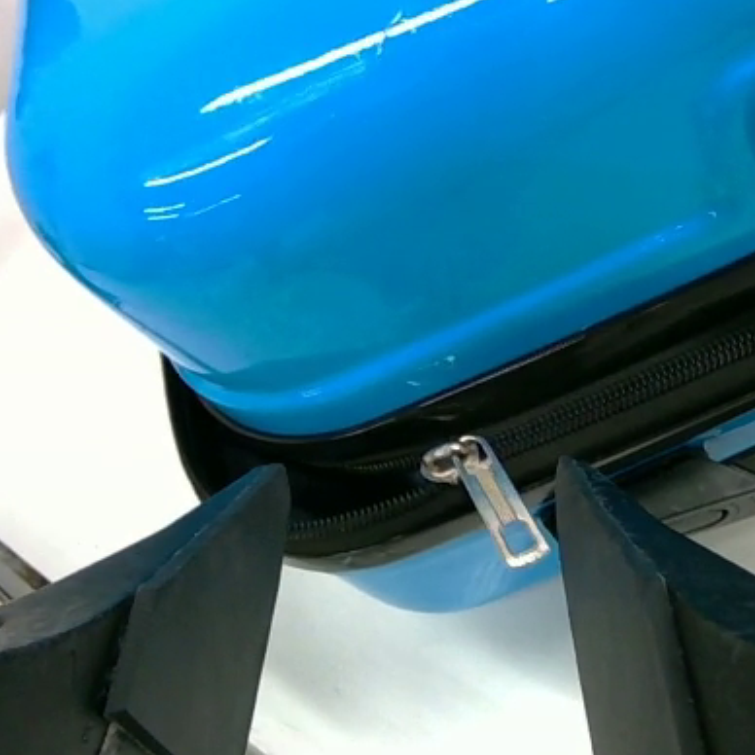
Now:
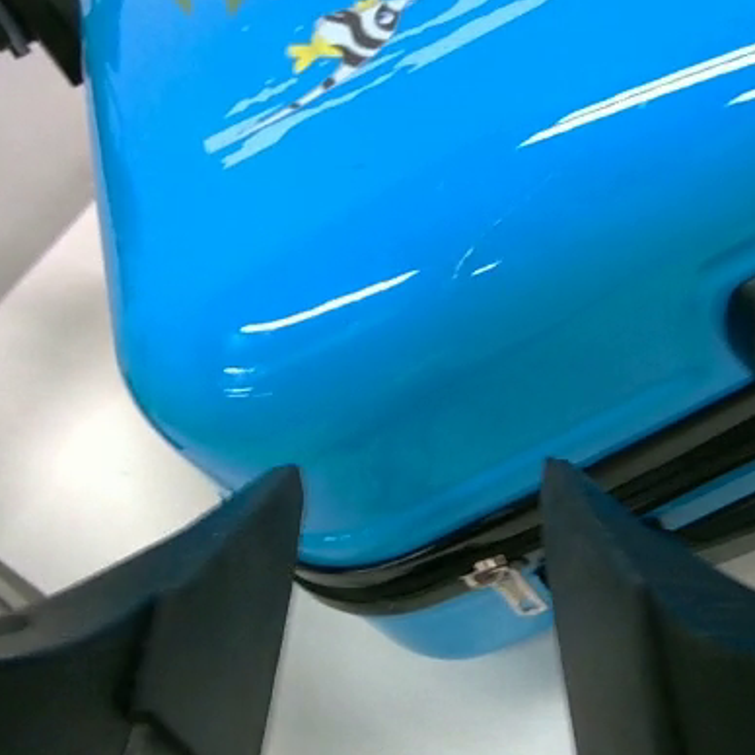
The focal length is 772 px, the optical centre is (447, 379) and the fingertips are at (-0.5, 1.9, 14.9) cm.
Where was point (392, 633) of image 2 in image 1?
[367, 586]
